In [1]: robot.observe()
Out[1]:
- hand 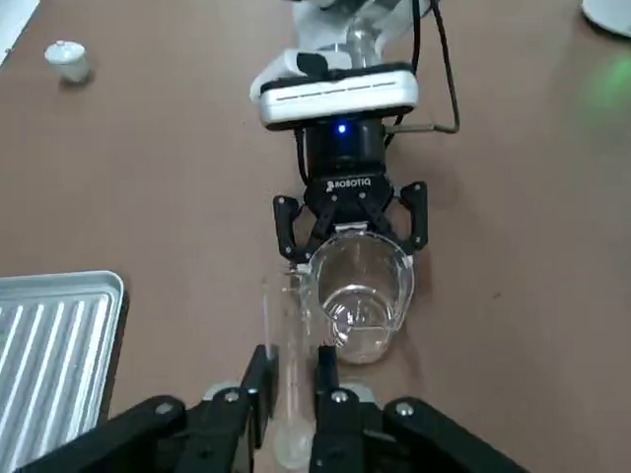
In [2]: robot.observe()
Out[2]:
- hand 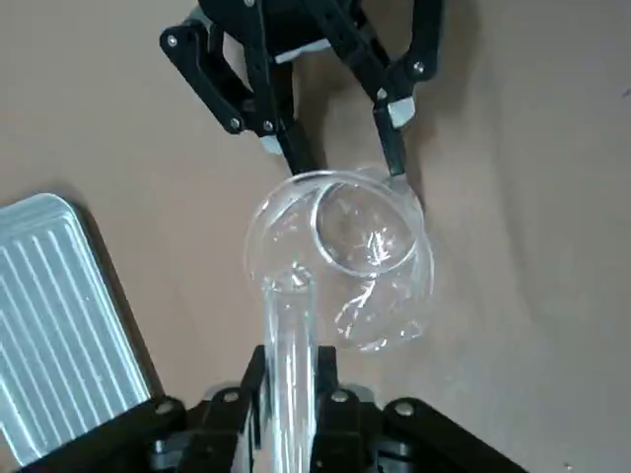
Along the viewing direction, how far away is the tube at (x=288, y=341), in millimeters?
About 136 mm from the camera.
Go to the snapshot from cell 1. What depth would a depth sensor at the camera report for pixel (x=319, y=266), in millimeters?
Depth: 326 mm.
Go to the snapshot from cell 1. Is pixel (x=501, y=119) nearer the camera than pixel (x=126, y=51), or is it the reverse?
The closer one is pixel (x=501, y=119).
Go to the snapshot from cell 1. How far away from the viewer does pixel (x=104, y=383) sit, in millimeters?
Estimated at 326 mm.
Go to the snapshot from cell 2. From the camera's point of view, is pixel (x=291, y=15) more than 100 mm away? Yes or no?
Yes.
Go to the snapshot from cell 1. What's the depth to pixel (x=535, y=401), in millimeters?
Roughly 319 mm.
